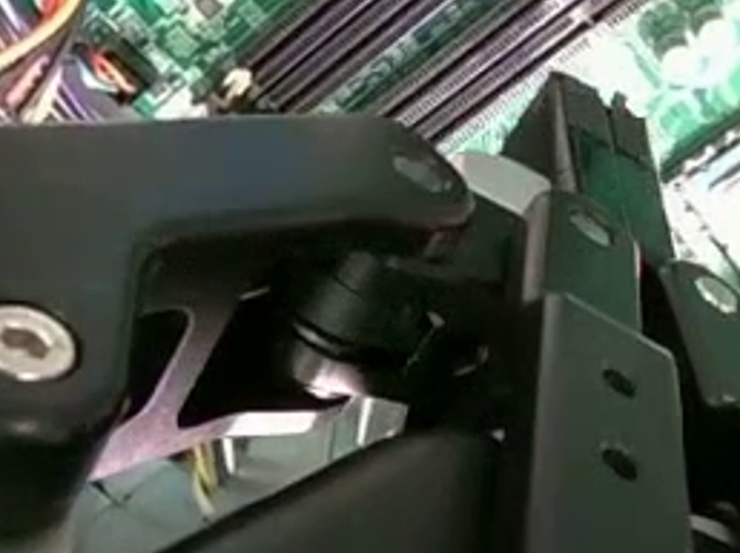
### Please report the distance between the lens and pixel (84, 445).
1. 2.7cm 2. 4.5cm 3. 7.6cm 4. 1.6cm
3. 7.6cm

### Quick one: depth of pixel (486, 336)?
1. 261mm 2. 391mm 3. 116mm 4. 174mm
3. 116mm

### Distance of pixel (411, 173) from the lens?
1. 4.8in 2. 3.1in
1. 4.8in

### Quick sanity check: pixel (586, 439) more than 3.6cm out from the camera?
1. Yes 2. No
1. Yes

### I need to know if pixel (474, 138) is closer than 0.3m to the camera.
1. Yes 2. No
1. Yes

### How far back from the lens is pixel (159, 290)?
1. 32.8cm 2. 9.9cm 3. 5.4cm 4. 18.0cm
2. 9.9cm

